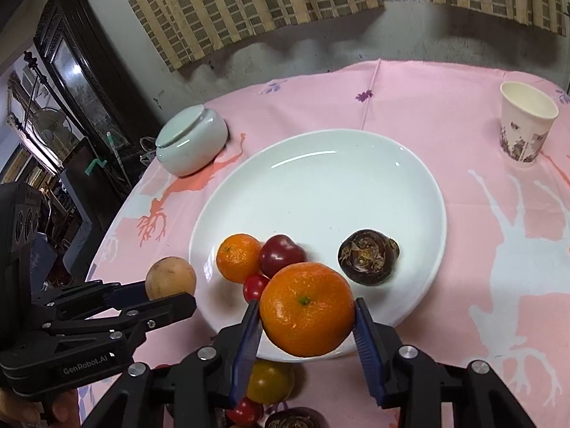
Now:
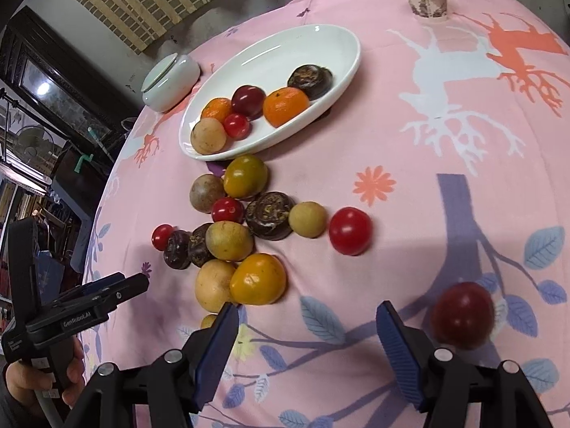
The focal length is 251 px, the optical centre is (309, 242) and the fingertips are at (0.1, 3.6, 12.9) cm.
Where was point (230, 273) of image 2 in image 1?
out of view
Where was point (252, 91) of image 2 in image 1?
[291, 253]
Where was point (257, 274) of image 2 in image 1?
out of view
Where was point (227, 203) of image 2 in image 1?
[245, 406]
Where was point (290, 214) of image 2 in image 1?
out of view
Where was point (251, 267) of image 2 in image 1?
out of view
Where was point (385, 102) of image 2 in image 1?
[452, 318]
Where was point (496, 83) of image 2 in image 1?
[568, 303]
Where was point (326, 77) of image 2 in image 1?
[392, 259]
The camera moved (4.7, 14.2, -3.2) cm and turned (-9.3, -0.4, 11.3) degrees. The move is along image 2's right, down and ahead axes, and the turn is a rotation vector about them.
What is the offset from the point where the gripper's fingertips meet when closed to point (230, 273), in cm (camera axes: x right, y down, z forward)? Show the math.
Same point in image 1: out of view, so can't triangulate
Estimated depth ≈ 19.3 cm
Right of the camera ≈ -6.3 cm
Down from the camera ≈ 2.4 cm
Offset = (right, down, depth) − fingertips = (-6.3, 2.4, 19.3) − (0.1, 3.6, 12.9) = (-6.4, -1.2, 6.4) cm
Would the fingertips close on that exact spot? no
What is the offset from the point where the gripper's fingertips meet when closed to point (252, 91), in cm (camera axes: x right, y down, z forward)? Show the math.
Same point in image 1: (291, 253)
Lens distortion: too large to triangulate
Estimated depth ≈ 23.3 cm
Right of the camera ≈ -6.1 cm
Down from the camera ≈ -16.4 cm
Offset = (right, down, depth) − fingertips = (-6.1, -16.4, 23.3) − (0.1, 3.6, 12.9) = (-6.2, -20.0, 10.4) cm
Would the fingertips close on that exact spot? no
